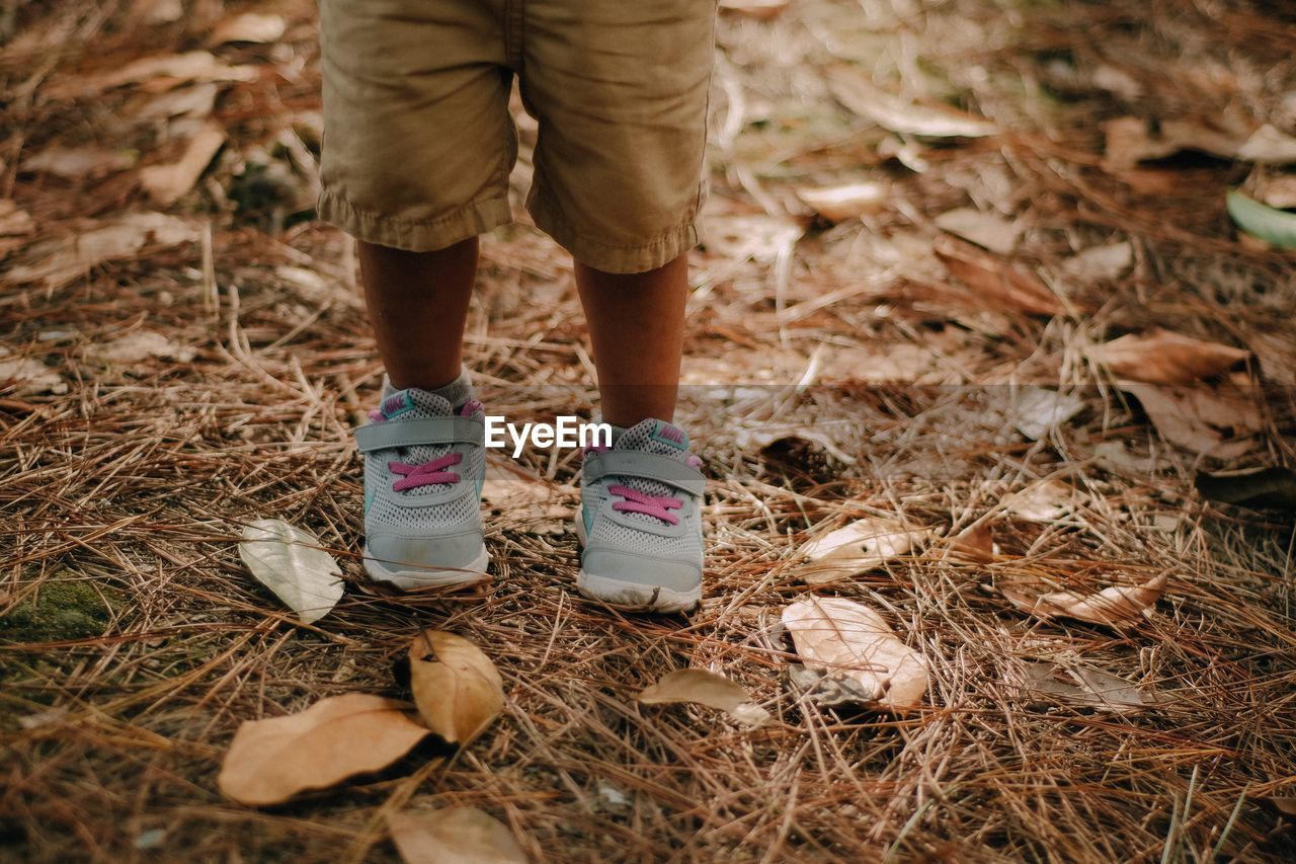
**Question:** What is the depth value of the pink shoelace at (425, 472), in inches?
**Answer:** 25.4 inches from the camera.

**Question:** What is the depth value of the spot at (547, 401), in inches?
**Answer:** 31.4 inches from the camera.

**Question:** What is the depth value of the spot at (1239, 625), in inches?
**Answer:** 25.5 inches from the camera.

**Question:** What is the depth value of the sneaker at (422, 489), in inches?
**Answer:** 25.2 inches from the camera.

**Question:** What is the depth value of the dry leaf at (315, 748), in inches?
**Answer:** 19.3 inches from the camera.

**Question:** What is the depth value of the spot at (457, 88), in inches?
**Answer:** 22.0 inches from the camera.

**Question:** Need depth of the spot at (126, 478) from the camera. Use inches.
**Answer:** Roughly 25.7 inches from the viewpoint.

